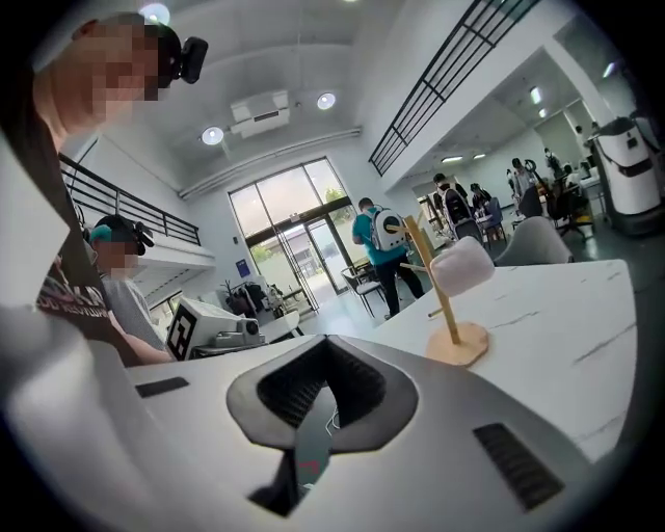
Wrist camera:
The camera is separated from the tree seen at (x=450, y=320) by 0.30 metres.
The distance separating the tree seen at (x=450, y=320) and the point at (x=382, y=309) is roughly 2.29 metres.
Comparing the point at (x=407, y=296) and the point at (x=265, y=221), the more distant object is the point at (x=265, y=221).
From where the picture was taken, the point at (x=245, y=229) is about 4.13 metres away.
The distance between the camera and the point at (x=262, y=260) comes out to 4.21 metres.
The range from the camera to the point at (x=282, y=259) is 4.31 metres.
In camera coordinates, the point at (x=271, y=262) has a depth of 4.25 metres.
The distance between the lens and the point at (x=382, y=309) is 2.42 metres.
